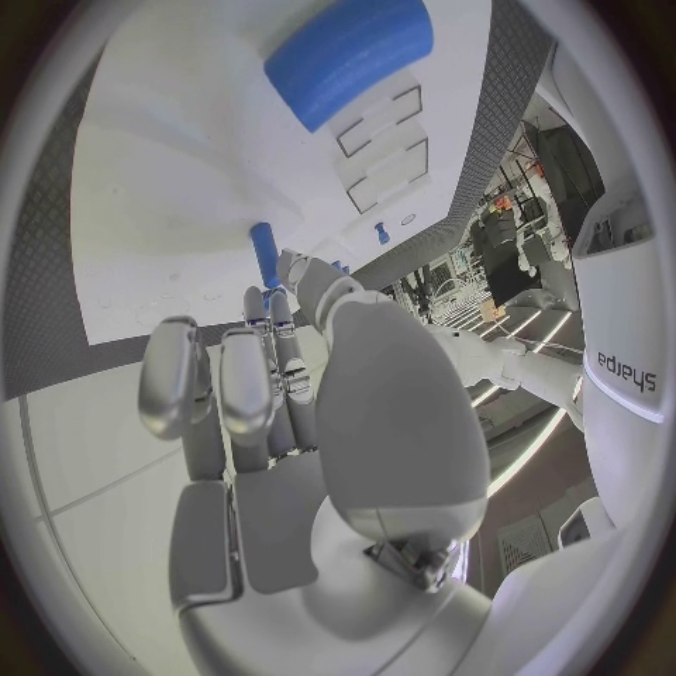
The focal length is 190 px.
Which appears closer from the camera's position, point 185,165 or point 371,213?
point 185,165

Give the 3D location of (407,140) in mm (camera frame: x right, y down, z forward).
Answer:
(51, -107, 96)

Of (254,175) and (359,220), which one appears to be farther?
(359,220)

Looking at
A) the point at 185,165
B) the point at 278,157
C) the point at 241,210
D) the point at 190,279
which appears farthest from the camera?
the point at 190,279

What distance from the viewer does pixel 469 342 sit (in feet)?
1.248

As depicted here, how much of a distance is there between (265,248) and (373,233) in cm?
16.0

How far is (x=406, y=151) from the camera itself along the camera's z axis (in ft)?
0.336

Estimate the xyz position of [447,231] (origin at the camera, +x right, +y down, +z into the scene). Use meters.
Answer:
(0.266, -0.197, 0.368)

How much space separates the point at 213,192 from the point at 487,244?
217.3 centimetres

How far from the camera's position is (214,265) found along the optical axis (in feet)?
0.490

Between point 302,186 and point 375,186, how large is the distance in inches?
2.22

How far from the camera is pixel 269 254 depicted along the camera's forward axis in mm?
126

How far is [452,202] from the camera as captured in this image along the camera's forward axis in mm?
235

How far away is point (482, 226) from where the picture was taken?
133.2 cm

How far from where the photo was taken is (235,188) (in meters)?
0.094

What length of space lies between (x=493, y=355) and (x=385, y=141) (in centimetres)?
50.0

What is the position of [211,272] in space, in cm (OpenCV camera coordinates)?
(-11.4, -5.0, 15.7)

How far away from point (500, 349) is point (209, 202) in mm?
611

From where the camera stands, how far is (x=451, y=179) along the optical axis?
0.171 meters

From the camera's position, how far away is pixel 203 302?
0.204 meters

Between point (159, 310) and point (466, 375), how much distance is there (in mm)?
562

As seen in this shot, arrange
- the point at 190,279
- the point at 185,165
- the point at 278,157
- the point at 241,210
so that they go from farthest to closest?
the point at 190,279 > the point at 241,210 > the point at 278,157 > the point at 185,165
